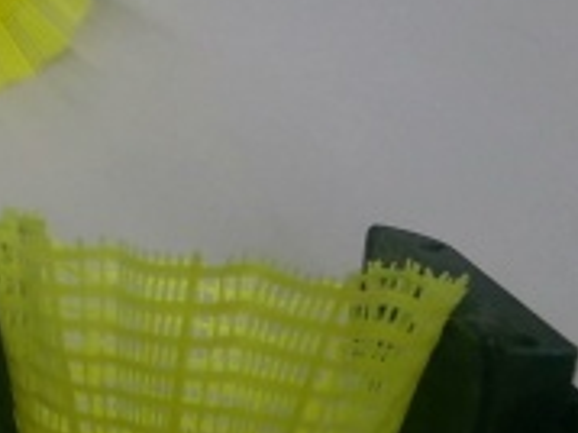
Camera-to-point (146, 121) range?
Approximately 18.5 centimeters.

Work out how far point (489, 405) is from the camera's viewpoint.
Approximately 7.8 centimeters.

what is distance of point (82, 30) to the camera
Approximately 19.9 centimeters.

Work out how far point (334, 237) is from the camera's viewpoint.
Approximately 17.4 centimeters.

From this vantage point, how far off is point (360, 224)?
Approximately 17.7 centimeters.

